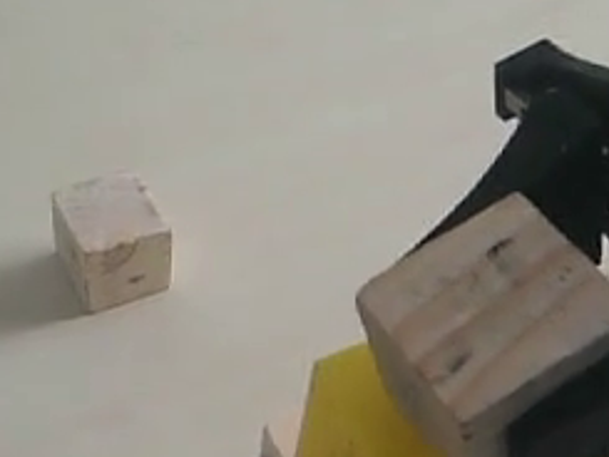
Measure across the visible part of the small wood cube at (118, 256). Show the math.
True size ≈ 5.4 cm
Endpoints: (93, 179), (133, 299)
Apparent size = sqrt((133 - 93)^2 + (299 - 179)^2) = 126 px
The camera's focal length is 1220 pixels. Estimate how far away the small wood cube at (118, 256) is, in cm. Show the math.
Depth = focal length * true size / apparent size = 1220 * 5.4 / 126 = 52.3 cm
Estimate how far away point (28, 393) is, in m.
0.500
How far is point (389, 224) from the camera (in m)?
0.581
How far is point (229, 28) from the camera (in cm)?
65.3
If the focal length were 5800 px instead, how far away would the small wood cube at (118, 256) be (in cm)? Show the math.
Depth = focal length * true size / apparent size = 5800 * 5.4 / 126 = 248.6 cm
